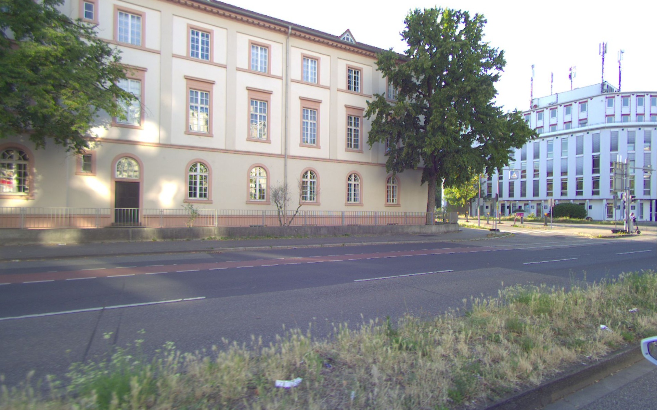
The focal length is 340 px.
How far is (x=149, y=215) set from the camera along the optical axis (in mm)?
18338

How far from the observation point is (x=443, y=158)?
2082 cm

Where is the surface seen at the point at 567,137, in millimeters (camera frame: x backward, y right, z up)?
(-62032, 43561, 12479)

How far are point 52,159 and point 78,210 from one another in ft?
8.55

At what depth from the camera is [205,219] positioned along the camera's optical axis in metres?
19.7

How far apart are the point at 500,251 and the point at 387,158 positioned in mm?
11871

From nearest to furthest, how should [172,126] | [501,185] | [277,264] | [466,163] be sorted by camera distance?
[277,264]
[172,126]
[466,163]
[501,185]

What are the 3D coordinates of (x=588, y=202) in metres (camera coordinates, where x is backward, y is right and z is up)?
(-60.37, 46.08, 0.87)

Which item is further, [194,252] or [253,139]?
[253,139]

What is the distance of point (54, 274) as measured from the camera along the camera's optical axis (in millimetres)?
7659

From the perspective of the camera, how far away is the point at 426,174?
24152 millimetres

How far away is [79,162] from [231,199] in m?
7.68

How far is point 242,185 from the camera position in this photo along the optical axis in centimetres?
2076

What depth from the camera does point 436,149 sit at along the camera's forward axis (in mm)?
21650

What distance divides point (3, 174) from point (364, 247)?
16.7 metres

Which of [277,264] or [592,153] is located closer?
[277,264]

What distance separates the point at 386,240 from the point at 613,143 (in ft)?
203

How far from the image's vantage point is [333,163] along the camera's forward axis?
937 inches

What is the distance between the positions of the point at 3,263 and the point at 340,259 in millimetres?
9316

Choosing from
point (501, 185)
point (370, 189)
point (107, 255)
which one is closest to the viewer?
point (107, 255)

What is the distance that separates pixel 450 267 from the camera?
8.69 meters

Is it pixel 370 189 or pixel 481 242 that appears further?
pixel 370 189

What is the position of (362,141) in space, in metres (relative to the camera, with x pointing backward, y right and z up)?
(-25.07, 2.38, 4.70)
